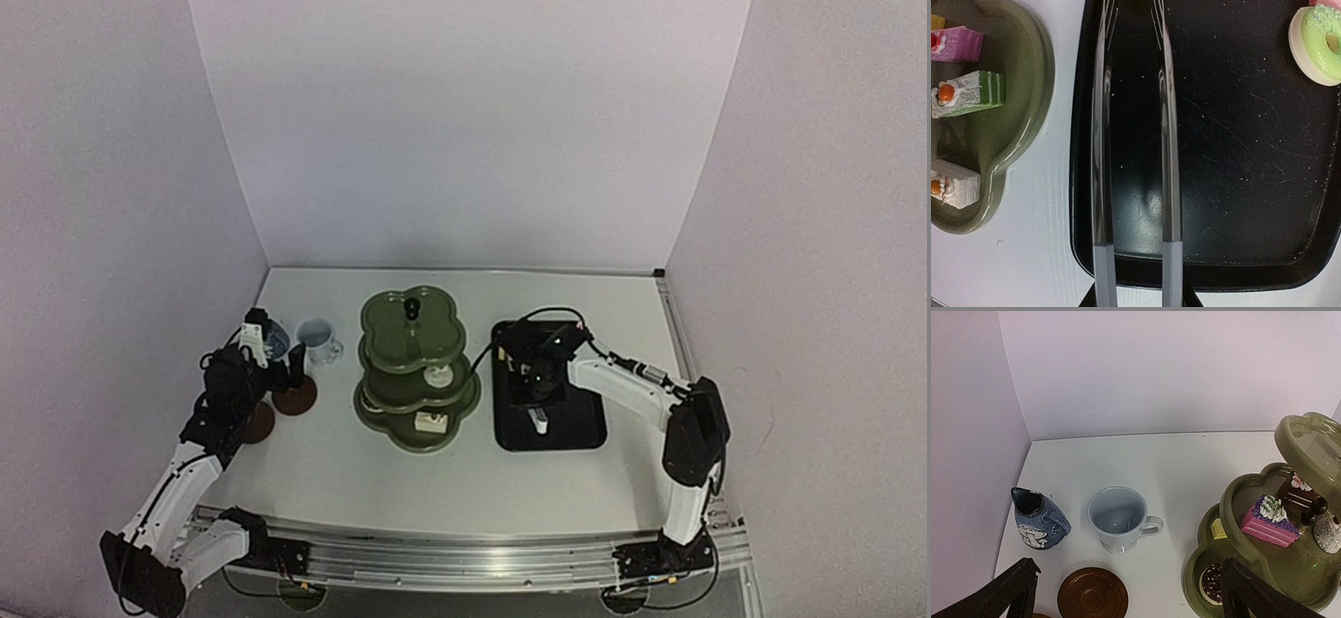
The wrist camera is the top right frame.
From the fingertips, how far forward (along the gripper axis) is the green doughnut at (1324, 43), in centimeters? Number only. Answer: 9.6
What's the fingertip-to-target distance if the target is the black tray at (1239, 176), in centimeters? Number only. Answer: 12.9
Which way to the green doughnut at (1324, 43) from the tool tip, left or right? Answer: right
